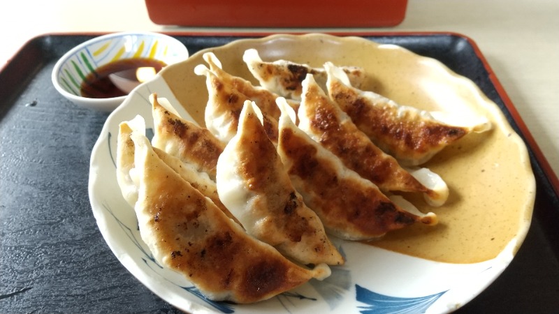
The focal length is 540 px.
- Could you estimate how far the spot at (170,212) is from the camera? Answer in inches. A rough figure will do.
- 9 in
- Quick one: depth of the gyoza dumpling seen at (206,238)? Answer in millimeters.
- 227 mm
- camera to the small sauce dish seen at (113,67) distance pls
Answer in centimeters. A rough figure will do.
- 39 cm
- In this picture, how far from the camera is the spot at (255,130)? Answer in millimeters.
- 238 mm
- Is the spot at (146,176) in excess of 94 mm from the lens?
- yep
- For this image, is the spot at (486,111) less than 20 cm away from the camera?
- nope
